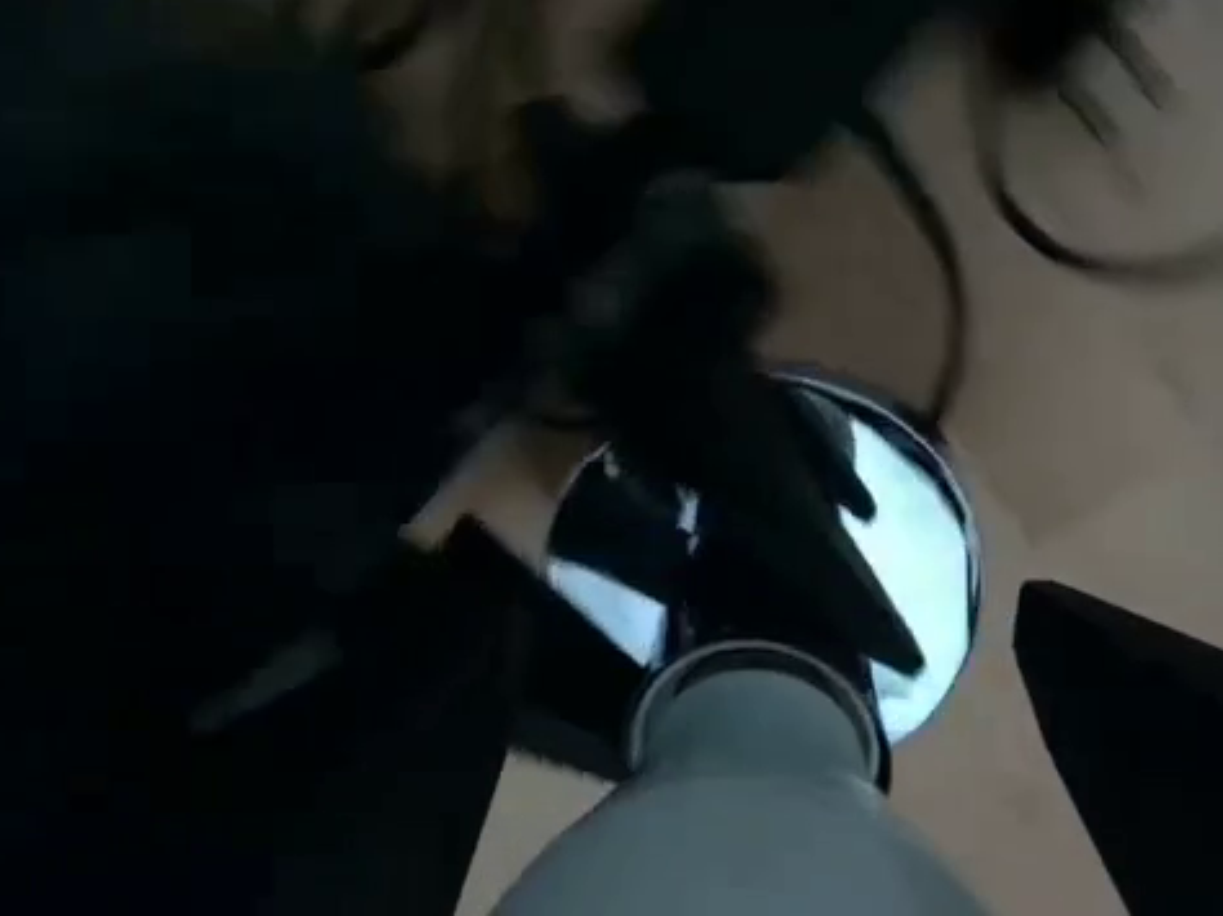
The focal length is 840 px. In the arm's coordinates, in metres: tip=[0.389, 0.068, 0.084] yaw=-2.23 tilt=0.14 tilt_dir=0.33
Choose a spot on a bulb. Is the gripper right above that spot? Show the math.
Bulb: pixel (739, 819)
Going straight down, the gripper lands at: (775, 547)
Error right in the image: about -0.001 m
Error up in the image: about -0.003 m
Image right, in the arm's axes = (cos(yaw), sin(yaw)) = (cos(-2.23), sin(-2.23)) = (-0.612, -0.790)
Image up, in the arm's axes = (-sin(yaw), cos(yaw)) = (0.790, -0.612)
Move = error right * image right + error up * image up = -0.001 * (-0.612, -0.790) + (-0.003) * (0.790, -0.612) = (-0.002, 0.003) m
Target = tip + move = (0.389, 0.068) + (-0.002, 0.003) = (0.387, 0.071) m
Length of the move = sqrt((-0.002)^2 + 0.003^2) = 0.004 m
Lined up (within 0.02 m)? 0.004 < 0.02, so yes
